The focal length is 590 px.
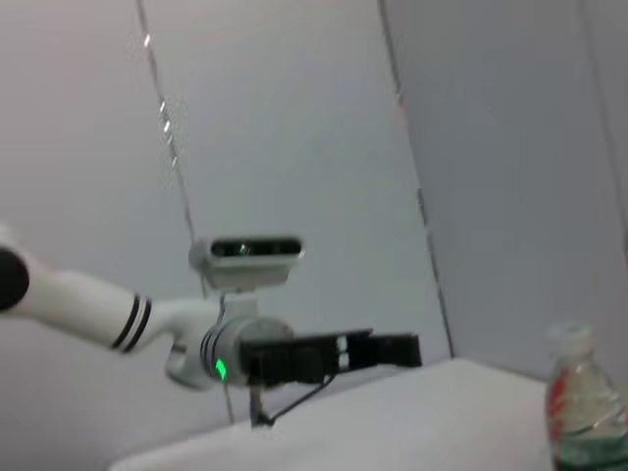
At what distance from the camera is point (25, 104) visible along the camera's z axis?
0.847m

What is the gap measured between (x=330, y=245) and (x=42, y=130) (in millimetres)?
468

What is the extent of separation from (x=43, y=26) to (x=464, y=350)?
84.0cm

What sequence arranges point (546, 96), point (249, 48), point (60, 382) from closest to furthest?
point (546, 96) → point (60, 382) → point (249, 48)

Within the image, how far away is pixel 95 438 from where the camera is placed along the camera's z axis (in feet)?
2.854

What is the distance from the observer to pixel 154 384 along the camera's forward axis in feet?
2.955

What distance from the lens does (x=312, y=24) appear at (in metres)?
1.005

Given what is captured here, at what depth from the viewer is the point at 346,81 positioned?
1024 millimetres

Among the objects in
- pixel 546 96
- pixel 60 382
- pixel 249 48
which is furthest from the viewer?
pixel 249 48

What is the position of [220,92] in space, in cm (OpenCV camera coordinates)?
(-15.9, -22.9, 94.6)

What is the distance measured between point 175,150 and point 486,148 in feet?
1.542

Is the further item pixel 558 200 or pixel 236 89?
pixel 236 89

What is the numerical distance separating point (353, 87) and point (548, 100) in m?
0.368

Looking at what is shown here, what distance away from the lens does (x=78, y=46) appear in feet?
2.872

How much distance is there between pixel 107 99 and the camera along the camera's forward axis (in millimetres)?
886

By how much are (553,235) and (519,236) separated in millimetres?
67

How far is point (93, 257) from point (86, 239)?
2.7cm

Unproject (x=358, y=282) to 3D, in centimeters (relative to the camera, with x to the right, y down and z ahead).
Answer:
(6.6, 7.8, 102.0)

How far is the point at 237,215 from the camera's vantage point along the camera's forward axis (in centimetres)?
94.9

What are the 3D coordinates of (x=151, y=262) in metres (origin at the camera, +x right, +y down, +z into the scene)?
(-0.255, 0.039, 0.900)

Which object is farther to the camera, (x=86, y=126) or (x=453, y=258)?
(x=453, y=258)

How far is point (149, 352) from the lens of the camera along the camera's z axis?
900 millimetres

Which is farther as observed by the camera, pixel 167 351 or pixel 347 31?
pixel 347 31
